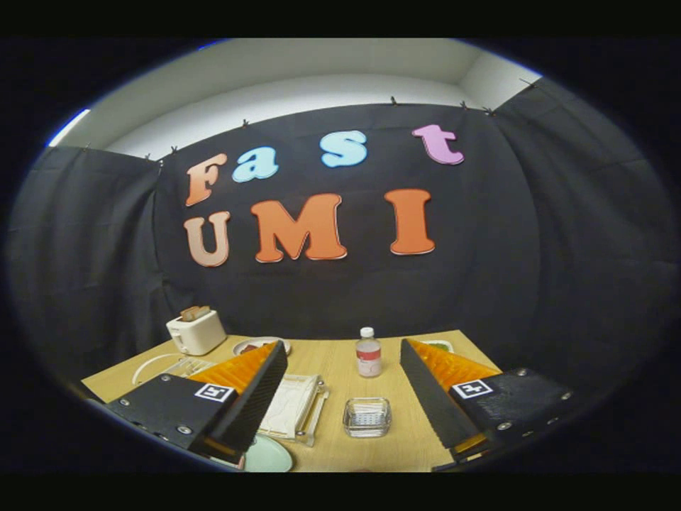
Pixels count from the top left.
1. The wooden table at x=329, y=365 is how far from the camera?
It's roughly 0.594 m from the lens.
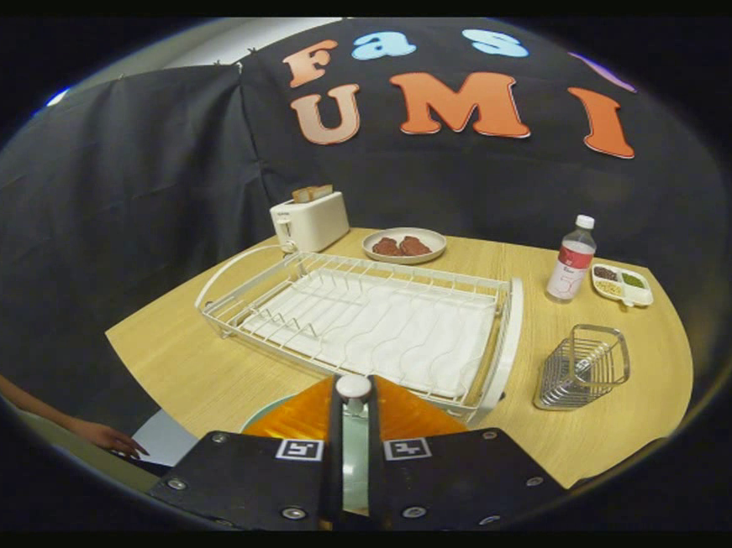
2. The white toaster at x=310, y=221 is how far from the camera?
It's roughly 0.635 m from the lens.
